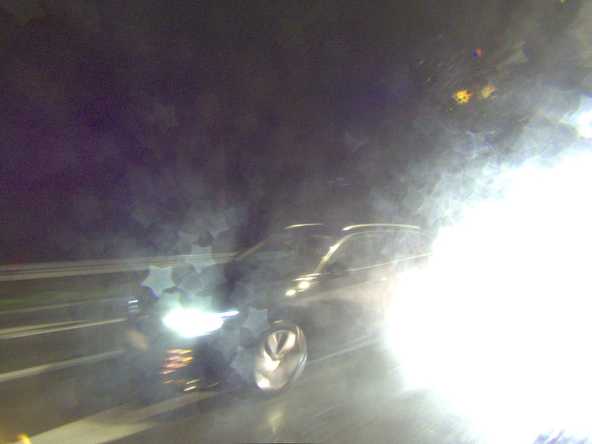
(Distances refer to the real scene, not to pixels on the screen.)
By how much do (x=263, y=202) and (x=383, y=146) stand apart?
1410 centimetres

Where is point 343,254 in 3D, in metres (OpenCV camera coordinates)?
(0.59, 0.38, 4.58)

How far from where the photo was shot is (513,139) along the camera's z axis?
36708 mm

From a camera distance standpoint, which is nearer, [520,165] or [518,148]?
[518,148]

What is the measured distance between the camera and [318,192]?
58.7 ft

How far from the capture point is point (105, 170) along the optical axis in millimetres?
12126

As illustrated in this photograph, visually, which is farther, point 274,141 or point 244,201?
point 274,141

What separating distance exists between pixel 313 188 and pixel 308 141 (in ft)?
7.67

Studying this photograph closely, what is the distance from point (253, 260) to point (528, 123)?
1621 inches

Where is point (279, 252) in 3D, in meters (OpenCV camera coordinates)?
(-0.19, 0.33, 4.09)

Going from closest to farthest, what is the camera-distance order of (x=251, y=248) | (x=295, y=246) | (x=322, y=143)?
1. (x=295, y=246)
2. (x=251, y=248)
3. (x=322, y=143)

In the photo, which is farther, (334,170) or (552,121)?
(552,121)

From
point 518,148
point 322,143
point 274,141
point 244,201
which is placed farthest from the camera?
point 518,148

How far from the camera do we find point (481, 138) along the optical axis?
34.8 metres

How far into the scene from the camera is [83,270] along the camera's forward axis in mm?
7600

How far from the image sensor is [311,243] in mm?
3923

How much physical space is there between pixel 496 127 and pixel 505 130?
770mm

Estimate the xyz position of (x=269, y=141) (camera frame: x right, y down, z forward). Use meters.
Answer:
(-1.38, -4.07, 19.26)

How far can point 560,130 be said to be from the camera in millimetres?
39674

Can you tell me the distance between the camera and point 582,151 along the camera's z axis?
65703mm

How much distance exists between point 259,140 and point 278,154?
139 cm

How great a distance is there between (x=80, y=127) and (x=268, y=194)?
8.82 meters

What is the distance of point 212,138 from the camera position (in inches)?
567
